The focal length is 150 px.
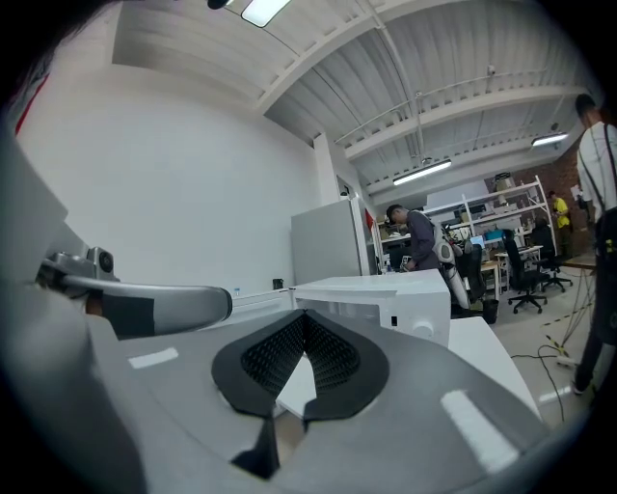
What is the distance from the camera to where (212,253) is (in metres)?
0.770

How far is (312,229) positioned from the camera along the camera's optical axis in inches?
40.42

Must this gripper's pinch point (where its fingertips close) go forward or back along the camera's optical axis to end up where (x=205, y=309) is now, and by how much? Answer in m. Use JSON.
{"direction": "back", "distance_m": 0.033}

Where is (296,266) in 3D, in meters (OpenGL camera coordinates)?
(-0.089, -0.173, -1.080)

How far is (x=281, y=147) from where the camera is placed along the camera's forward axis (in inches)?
54.84

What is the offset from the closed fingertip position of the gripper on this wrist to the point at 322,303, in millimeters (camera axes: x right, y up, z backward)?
(66, -197, -478)

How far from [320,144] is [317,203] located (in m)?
0.941

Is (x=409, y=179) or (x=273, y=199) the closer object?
(x=273, y=199)

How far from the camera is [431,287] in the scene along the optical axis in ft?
0.745

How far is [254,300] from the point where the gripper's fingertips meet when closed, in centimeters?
32.6

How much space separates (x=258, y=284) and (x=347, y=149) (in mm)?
2382

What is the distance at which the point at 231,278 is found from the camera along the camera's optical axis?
32.48 inches

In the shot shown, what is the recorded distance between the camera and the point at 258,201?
107.5 cm

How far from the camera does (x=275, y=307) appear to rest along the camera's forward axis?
422 millimetres

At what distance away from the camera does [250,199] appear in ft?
3.353

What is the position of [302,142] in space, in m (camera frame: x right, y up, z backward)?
(-0.080, 1.330, -1.693)

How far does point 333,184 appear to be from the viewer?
1.636 metres

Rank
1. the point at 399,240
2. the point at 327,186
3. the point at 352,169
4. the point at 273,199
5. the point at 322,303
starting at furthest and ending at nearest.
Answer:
the point at 399,240, the point at 352,169, the point at 327,186, the point at 273,199, the point at 322,303

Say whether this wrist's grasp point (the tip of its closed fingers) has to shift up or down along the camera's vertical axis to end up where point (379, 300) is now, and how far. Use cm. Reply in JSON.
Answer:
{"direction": "down", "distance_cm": 6.8}

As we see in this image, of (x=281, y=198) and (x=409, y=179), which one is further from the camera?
(x=409, y=179)

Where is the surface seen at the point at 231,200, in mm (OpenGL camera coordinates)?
(-524, 298, -914)

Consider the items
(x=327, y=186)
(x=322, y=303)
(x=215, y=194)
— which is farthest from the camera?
(x=327, y=186)

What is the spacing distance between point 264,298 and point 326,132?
227.7cm

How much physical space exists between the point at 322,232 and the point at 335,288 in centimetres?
64.6

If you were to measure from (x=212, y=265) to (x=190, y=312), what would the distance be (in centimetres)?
84.9

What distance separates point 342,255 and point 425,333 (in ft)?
2.343
